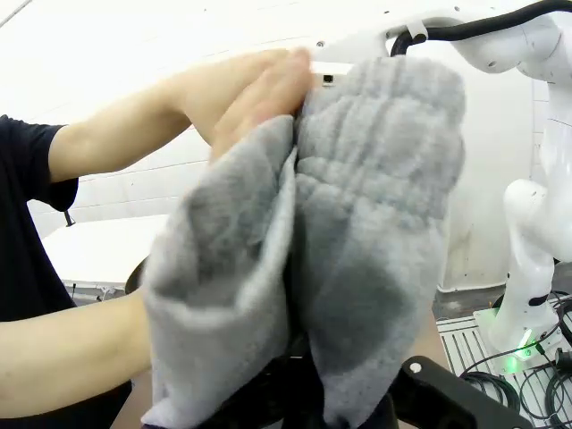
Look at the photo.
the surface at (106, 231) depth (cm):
134.3
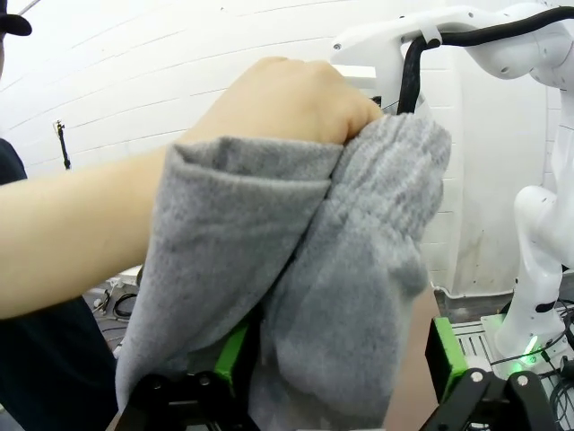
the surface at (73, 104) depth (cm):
179.7
